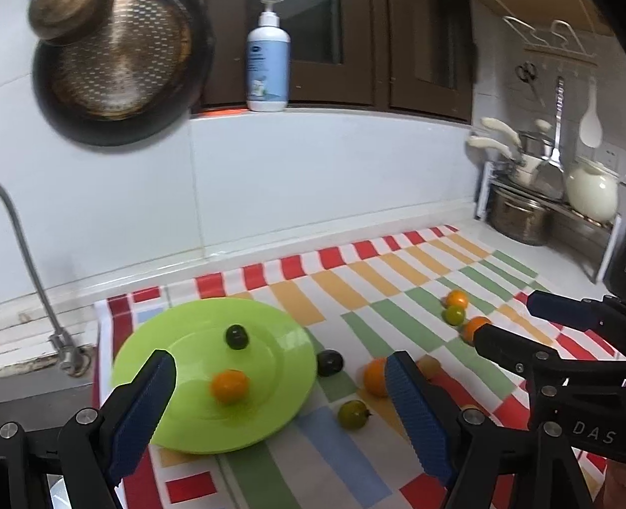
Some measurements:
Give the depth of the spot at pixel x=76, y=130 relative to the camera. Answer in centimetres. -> 25.3
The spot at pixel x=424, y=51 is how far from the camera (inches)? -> 22.6
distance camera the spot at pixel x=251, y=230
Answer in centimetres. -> 46.2
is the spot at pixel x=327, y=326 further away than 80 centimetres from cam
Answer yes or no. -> No
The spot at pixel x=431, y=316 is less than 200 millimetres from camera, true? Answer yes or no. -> No
